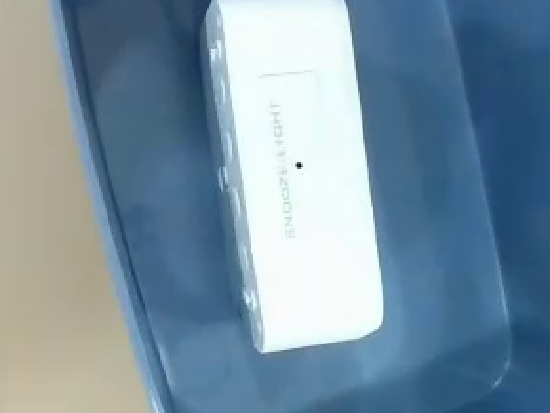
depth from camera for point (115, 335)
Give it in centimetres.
30.1
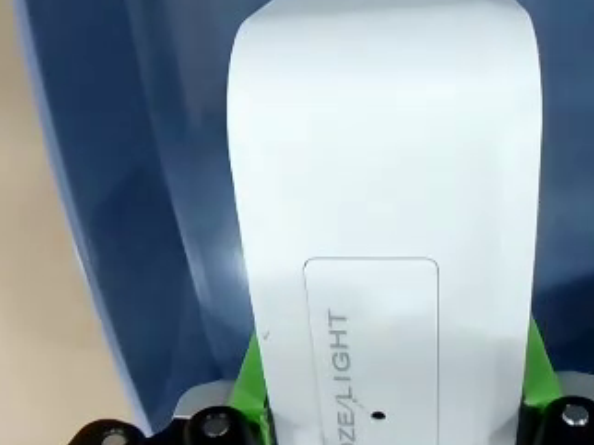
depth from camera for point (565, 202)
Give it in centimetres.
26.8
